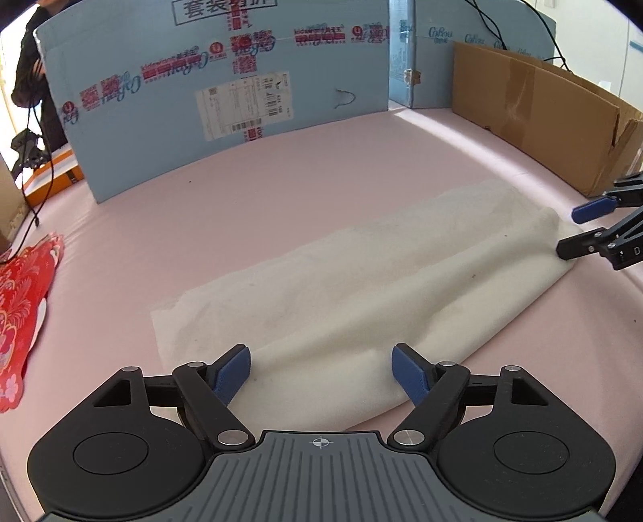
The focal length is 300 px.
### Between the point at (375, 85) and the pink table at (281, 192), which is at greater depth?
the point at (375, 85)

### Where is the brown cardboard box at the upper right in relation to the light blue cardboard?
The brown cardboard box is in front of a light blue cardboard panel.

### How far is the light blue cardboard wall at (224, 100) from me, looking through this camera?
0.325 m

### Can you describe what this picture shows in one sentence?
A black gripper with blue-tipped fingers is in front of a cream-coloured cloth on a pink surface, with light blue and brown cardboard boxes behind it.

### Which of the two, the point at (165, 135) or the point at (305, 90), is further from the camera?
the point at (305, 90)

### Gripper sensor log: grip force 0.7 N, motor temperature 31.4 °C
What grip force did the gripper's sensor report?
The sensor reported a grip force of 0.7 N.

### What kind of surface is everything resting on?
A pale pink tabletop

